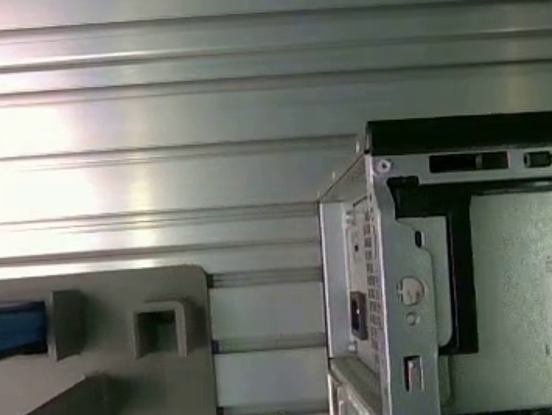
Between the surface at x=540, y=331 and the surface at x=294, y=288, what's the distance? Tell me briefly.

approx 17.6 centimeters

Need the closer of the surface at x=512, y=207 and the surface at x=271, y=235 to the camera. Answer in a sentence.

That's the surface at x=512, y=207.

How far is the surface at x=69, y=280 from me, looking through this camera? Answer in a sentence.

The camera is 36.2 centimeters from the surface at x=69, y=280.

